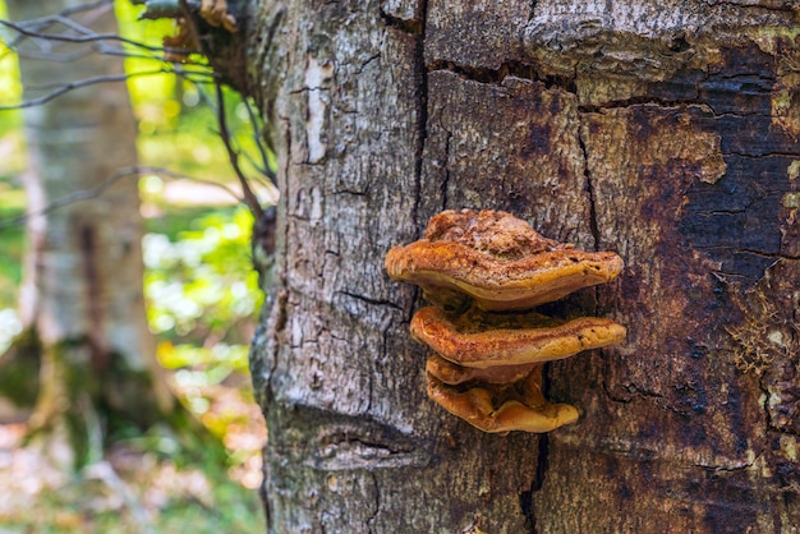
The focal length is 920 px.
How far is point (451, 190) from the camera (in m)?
0.643
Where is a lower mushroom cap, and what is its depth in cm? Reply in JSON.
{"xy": [509, 337], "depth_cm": 55.2}
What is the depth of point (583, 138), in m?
0.612
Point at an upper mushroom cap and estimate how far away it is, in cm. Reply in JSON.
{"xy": [496, 263], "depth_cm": 55.3}
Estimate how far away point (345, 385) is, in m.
0.687
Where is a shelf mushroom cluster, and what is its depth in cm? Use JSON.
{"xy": [499, 314], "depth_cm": 60.2}
